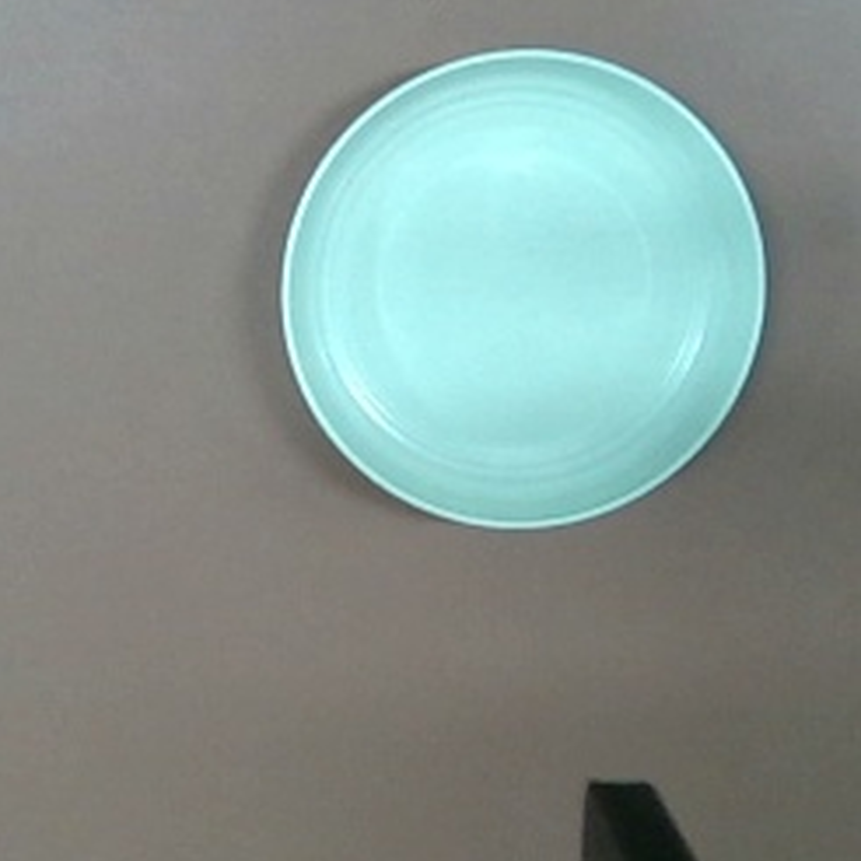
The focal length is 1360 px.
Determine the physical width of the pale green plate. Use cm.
Just about 18.4 cm.
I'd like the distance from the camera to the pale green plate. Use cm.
Around 53.6 cm.
